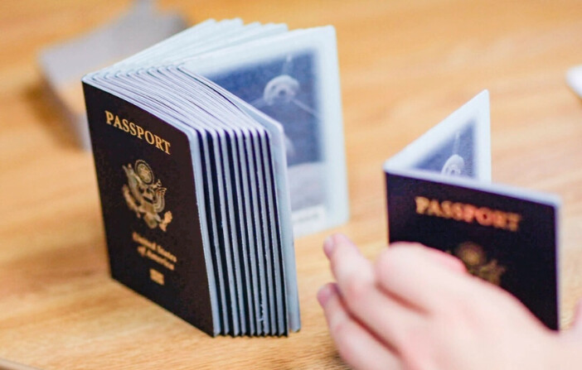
Kindly provide the distance between the small blue passport located at (475, 209) and the passport cover located at (150, 207). Use cm. Return JSON.
=> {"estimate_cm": 19.5}
How much distance lies between the point at (259, 166) and the point at (318, 93), point to point, in cm? Return JSON.
=> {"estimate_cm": 12.0}
Work out which of the passport cover located at (150, 207) and the small blue passport located at (475, 209) is closer to the camera. Return JSON.
=> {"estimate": "small blue passport"}
